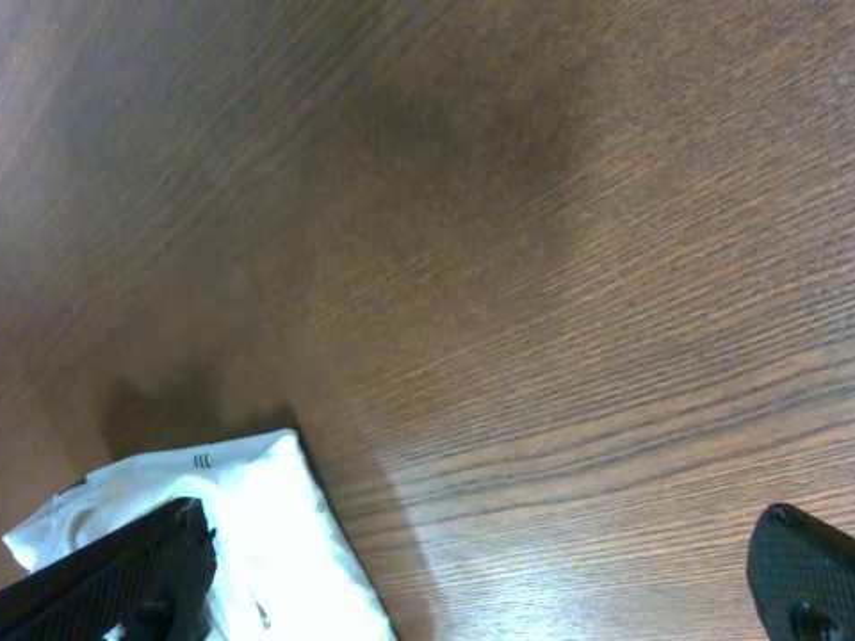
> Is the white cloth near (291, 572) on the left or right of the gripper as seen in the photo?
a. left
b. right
a. left
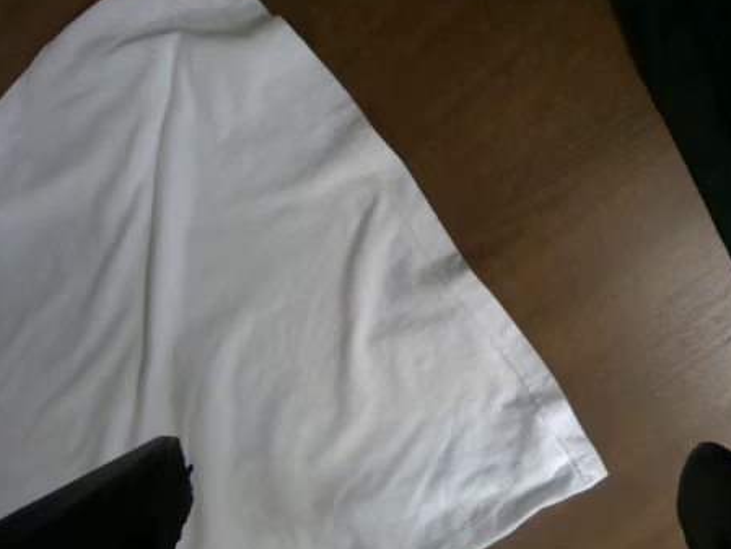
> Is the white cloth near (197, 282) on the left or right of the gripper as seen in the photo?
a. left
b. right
a. left
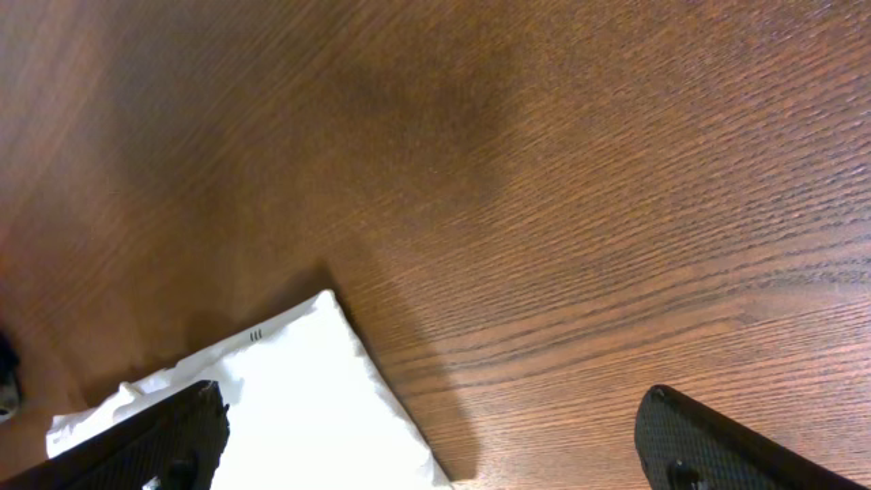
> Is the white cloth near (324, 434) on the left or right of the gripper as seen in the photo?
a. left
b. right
a. left
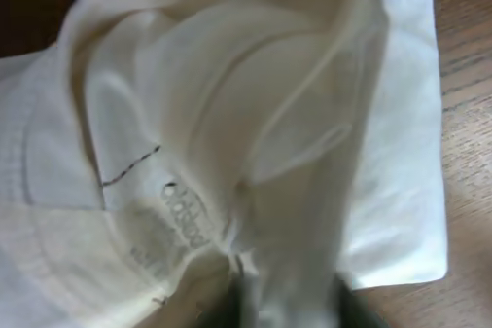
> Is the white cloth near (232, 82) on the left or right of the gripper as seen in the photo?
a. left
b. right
a. left
